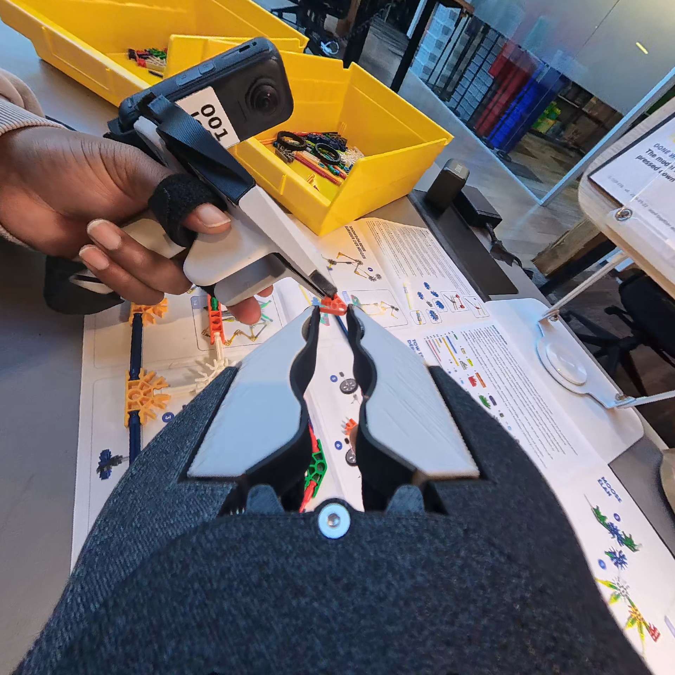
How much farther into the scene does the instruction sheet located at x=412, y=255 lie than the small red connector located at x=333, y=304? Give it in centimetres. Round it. 24 cm
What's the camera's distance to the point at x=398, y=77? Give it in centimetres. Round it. 267 cm
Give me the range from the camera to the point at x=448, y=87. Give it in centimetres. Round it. 448 cm
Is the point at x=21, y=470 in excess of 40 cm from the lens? No
